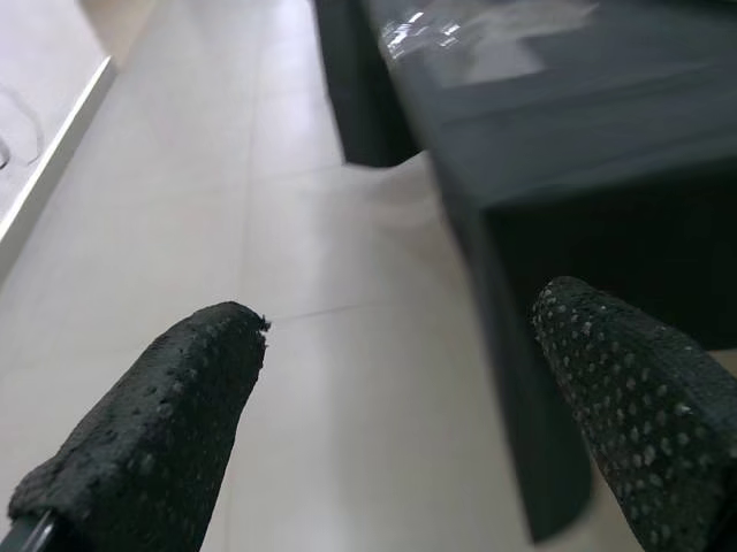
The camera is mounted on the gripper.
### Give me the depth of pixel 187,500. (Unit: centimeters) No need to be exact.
About 7 centimeters.

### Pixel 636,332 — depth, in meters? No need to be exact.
About 0.08 meters.

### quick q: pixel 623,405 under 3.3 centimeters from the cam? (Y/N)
N.

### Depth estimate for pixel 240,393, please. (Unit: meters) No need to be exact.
About 0.09 meters.

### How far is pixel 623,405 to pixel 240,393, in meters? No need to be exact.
About 0.07 meters.

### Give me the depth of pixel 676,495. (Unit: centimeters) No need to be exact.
About 6 centimeters.

